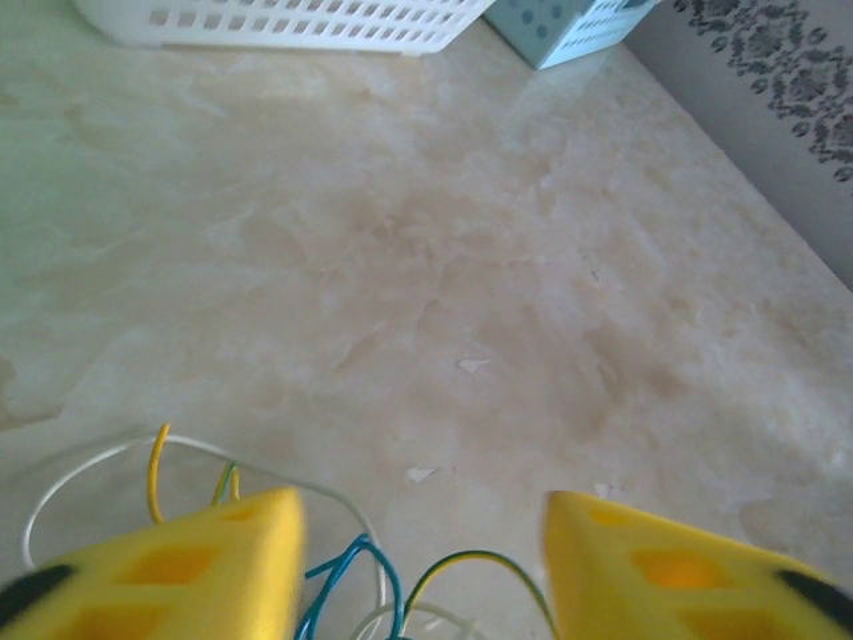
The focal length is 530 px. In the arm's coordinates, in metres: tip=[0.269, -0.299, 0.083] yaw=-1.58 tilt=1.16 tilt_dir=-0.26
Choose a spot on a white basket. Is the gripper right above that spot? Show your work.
White basket: pixel (413, 27)
Where the gripper would land: (300, 579)
Offset right in the picture ≈ 0.011 m
Offset up in the picture ≈ 0.256 m
Picture right, in the arm's axes = (cos(yaw), sin(yaw)) = (cos(-1.58), sin(-1.58)) = (-0.009, -1.000)
Picture up, in the arm's axes = (-sin(yaw), cos(yaw)) = (1.000, -0.009)
Move = offset right * picture right + offset up * picture up = 0.011 * (-0.009, -1.000) + 0.256 * (1.000, -0.009) = (0.256, -0.013) m
Target = tip + move = (0.269, -0.299) + (0.256, -0.013) = (0.525, -0.312) m
Distance to move = sqrt(0.256^2 + (-0.013)^2) = 0.256 m
Lined up (within 0.02 m)? 0.256 >= 0.02, so no
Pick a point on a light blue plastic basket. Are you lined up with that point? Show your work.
Light blue plastic basket: pixel (552, 32)
Where the gripper would land: (300, 579)
Offset right in the picture ≈ 0.115 m
Offset up in the picture ≈ 0.347 m
Picture right, in the arm's axes = (cos(yaw), sin(yaw)) = (cos(-1.58), sin(-1.58)) = (-0.009, -1.000)
Picture up, in the arm's axes = (-sin(yaw), cos(yaw)) = (1.000, -0.009)
Move = offset right * picture right + offset up * picture up = 0.115 * (-0.009, -1.000) + 0.347 * (1.000, -0.009) = (0.346, -0.118) m
Target = tip + move = (0.269, -0.299) + (0.346, -0.118) = (0.615, -0.417) m
Distance to move = sqrt(0.346^2 + (-0.118)^2) = 0.366 m
Lined up (within 0.02 m)? 0.366 >= 0.02, so no
